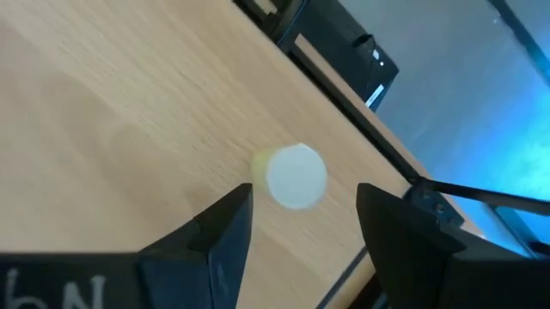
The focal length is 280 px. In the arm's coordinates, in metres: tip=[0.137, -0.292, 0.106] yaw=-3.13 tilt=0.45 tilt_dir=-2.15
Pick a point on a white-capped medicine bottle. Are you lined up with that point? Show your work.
White-capped medicine bottle: at (296, 175)
Where the gripper would land: (297, 199)
Gap right in the picture ≈ 0.000 m
Gap up in the picture ≈ 0.010 m
Picture right, in the arm's axes = (cos(yaw), sin(yaw)) = (cos(-3.13), sin(-3.13)) = (-1.000, -0.012)
Picture up, in the arm's axes = (-sin(yaw), cos(yaw)) = (0.012, -1.000)
Move = gap right × picture right + gap up × picture up = 0.000 × (-1.000, -0.012) + 0.010 × (0.012, -1.000) = (0.000, -0.010) m
Goal = tip + move = (0.137, -0.292) + (0.000, -0.010) = (0.137, -0.302) m
Distance to move = √(0.000² + (-0.010)²) = 0.010 m
Lined up (within 0.02 m)? 0.010 < 0.02, so yes
